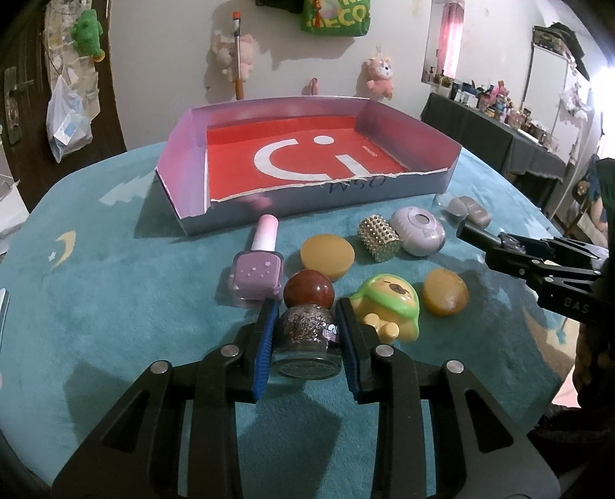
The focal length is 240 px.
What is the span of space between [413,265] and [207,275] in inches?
6.37

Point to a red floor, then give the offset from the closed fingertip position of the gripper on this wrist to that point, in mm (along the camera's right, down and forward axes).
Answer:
(307, 161), offset (3, -143, 166)

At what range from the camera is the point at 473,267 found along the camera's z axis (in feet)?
0.591

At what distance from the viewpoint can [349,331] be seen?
8.6 cm

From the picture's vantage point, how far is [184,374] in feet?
0.212

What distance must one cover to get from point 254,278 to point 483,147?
4.264 feet

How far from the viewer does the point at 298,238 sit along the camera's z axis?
0.645ft

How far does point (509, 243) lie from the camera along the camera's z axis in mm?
147

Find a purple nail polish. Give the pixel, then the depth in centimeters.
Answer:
[256,268], 14.9 centimeters

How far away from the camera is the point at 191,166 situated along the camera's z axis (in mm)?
250

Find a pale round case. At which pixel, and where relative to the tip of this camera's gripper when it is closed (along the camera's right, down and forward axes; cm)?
[418,230], offset (9.3, -4.7, 4.8)

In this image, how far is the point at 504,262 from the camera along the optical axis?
0.141 metres

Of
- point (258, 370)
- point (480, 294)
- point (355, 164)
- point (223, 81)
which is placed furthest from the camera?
point (223, 81)

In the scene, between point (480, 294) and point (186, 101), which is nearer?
point (480, 294)

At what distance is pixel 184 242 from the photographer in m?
0.187

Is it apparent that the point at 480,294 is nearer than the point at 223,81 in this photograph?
Yes

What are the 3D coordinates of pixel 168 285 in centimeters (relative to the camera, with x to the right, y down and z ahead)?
(-10.3, 3.0, 15.6)

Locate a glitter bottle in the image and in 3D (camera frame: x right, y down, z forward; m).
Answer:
(306,336), at (0.001, 0.037, 0.091)

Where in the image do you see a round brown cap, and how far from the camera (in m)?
(308, 291), 0.112 m

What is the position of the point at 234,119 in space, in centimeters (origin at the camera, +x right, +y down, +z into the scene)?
(-11.0, -19.5, 32.1)

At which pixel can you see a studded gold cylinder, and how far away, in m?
(379,238), 0.172 m

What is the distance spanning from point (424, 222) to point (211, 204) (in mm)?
173

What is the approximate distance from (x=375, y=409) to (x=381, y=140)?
0.396m
